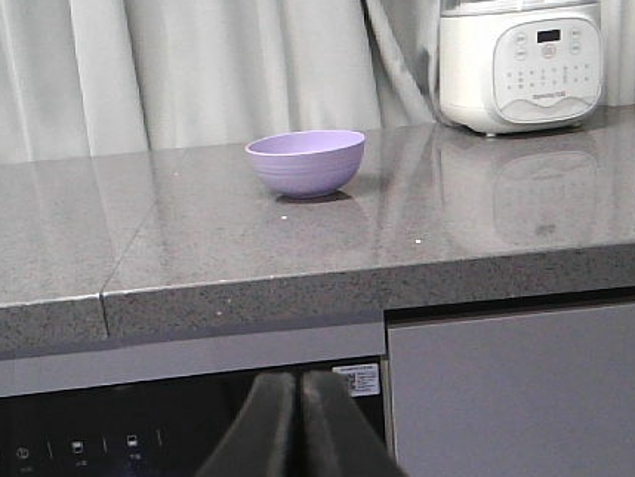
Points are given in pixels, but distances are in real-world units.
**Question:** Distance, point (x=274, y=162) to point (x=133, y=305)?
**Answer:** Approx. 10 inches

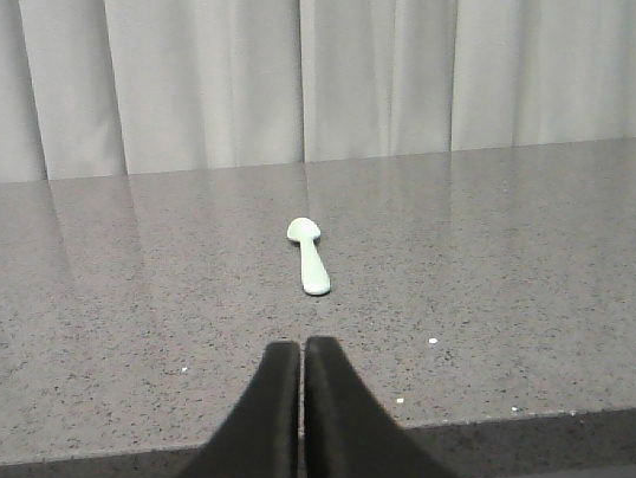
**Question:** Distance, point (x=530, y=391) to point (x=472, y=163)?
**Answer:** Approx. 22 inches

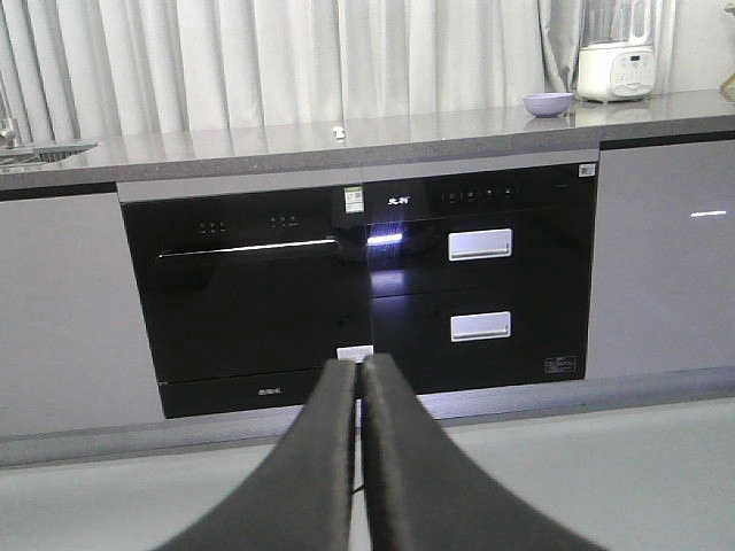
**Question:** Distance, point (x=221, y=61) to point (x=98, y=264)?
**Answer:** Approx. 33 inches

